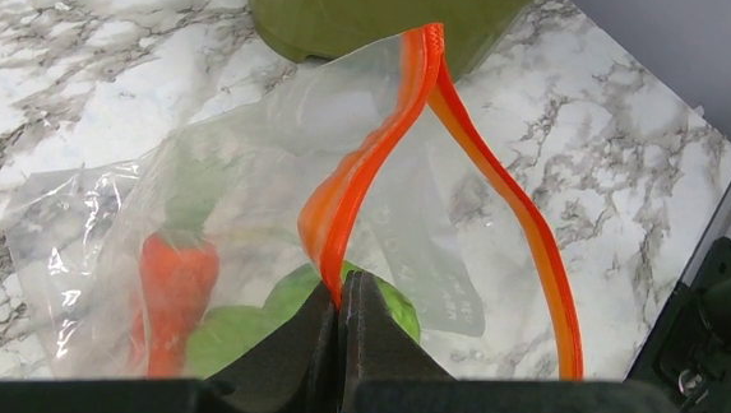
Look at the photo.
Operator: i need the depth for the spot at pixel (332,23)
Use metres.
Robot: 0.460 m, roughly.
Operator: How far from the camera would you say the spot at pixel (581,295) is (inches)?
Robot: Somewhere near 19.4 in.
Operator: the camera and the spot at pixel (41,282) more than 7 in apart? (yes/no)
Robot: yes
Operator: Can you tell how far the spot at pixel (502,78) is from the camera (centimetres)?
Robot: Looks like 59.4 cm.
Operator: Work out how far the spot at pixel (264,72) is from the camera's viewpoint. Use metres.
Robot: Maybe 0.498 m.
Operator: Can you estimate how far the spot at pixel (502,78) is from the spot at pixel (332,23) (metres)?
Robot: Approximately 0.220 m.
